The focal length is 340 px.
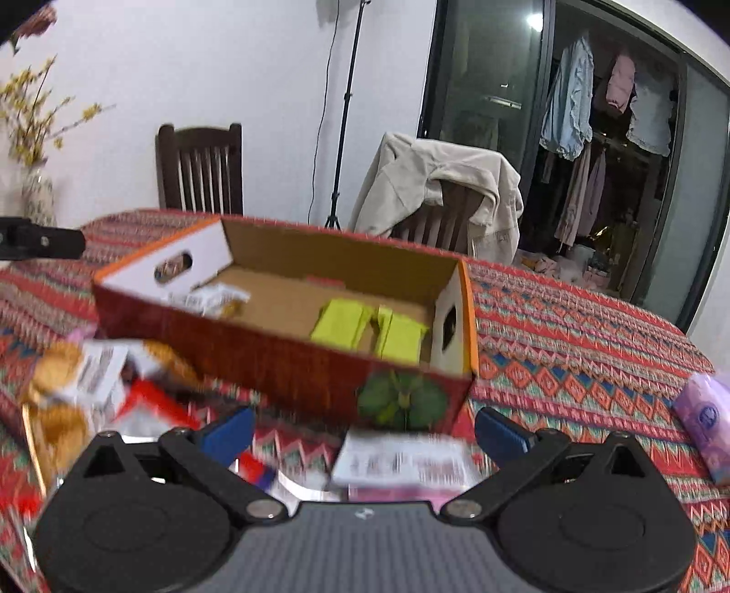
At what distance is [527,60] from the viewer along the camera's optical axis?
4.382ft

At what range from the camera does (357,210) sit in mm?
1185

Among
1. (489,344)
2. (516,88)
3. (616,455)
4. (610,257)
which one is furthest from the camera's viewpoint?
(610,257)

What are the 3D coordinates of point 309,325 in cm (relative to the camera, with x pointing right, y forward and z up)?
(-5.8, 34.5, 0.3)

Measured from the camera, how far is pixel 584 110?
1.673m

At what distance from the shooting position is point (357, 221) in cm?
115.4

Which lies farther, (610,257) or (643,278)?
(610,257)

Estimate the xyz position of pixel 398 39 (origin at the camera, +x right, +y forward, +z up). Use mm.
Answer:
(172, 1312, 1553)

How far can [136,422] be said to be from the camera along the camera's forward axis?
15.0 centimetres

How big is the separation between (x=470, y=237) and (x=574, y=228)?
2208 millimetres

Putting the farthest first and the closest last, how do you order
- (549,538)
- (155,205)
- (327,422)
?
(155,205) > (327,422) > (549,538)

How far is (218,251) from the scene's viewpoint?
0.414 m

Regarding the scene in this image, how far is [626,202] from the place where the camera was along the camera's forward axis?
8.717 ft

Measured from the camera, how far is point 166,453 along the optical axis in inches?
2.83

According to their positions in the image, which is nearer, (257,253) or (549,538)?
(549,538)

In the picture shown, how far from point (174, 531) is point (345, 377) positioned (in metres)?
0.165

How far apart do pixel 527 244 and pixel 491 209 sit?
238.2 centimetres

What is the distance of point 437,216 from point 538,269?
2.281 metres

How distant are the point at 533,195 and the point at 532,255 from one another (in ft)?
2.027

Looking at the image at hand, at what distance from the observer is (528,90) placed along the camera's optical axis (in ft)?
4.646

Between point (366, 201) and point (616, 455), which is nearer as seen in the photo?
point (616, 455)

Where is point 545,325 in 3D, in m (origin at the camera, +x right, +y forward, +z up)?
(0.247, 0.420, 0.005)

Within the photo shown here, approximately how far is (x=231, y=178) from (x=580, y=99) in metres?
2.357
